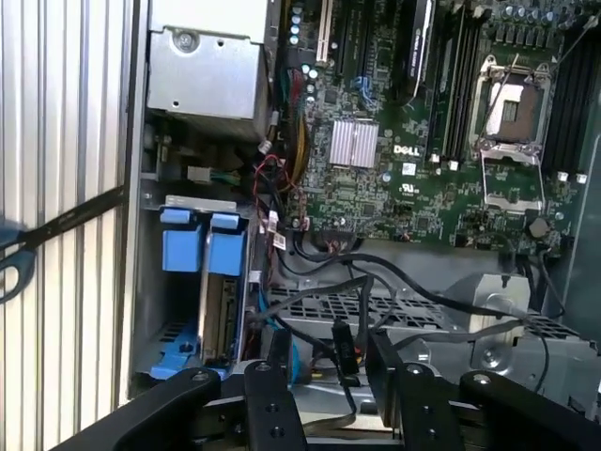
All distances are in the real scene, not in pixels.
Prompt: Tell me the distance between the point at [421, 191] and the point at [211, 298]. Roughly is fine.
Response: about 10 in

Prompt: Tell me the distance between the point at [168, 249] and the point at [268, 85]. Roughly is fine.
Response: about 6 in

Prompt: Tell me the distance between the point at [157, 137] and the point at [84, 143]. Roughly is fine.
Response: about 7 in

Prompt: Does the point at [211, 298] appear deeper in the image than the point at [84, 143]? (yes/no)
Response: no

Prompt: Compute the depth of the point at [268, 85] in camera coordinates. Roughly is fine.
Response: about 11 in

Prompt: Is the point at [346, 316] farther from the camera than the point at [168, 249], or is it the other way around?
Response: the point at [346, 316]

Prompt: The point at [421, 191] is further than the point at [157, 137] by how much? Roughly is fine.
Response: about 6 in

